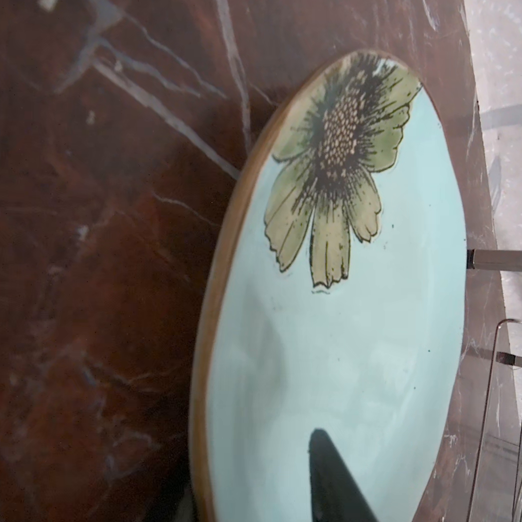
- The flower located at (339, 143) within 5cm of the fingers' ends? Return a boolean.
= false
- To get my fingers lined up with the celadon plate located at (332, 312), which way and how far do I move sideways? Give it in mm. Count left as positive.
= -28
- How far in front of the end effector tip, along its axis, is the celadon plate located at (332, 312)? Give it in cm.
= 5
